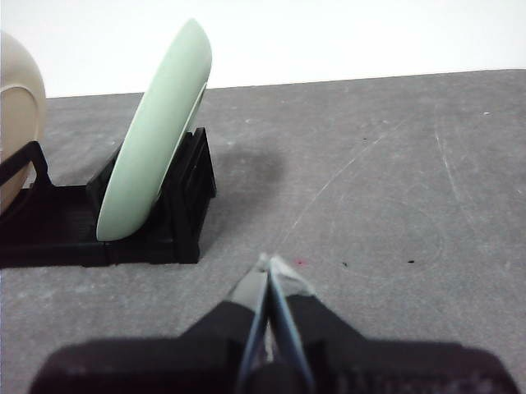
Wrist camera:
The physical length of the sage-green plate at pixel 167,110 comes to roughly 16.7 centimetres.
The estimated depth of the sage-green plate at pixel 167,110 from the camera is 23.3 centimetres.
